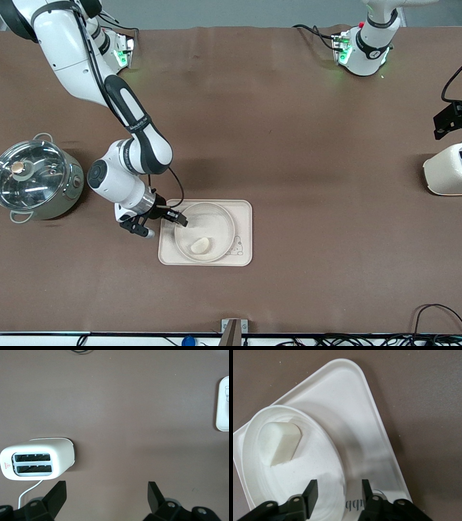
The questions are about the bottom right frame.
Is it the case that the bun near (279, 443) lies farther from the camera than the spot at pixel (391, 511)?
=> yes
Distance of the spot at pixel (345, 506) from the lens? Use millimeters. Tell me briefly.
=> The range from the camera to the spot at pixel (345, 506) is 184 mm.
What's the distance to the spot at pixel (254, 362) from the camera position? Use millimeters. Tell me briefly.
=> The spot at pixel (254, 362) appears at a camera distance of 234 mm.
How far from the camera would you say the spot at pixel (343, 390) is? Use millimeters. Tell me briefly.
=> The distance from the camera to the spot at pixel (343, 390) is 164 mm.
